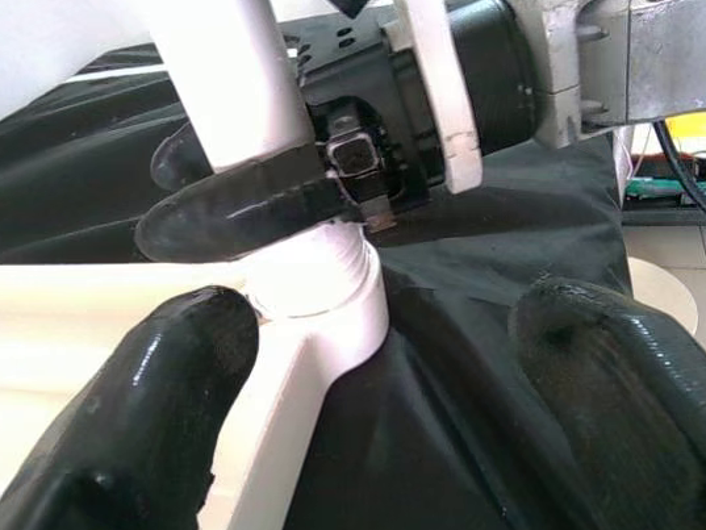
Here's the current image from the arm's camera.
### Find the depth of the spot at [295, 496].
About 22.1 cm

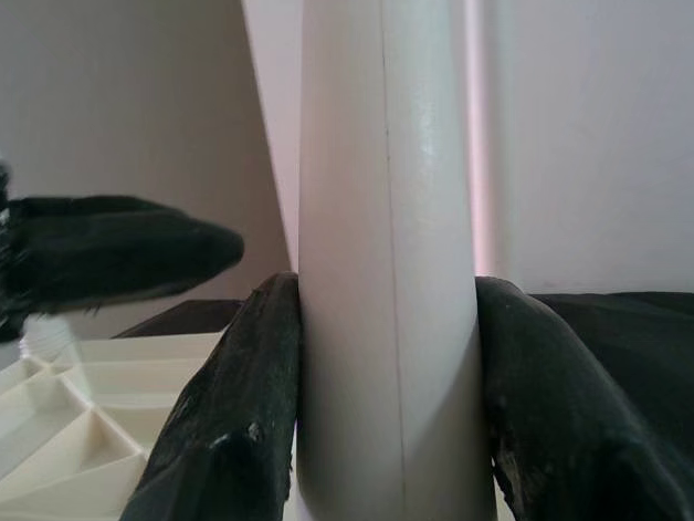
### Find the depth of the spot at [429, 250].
About 7.2 cm

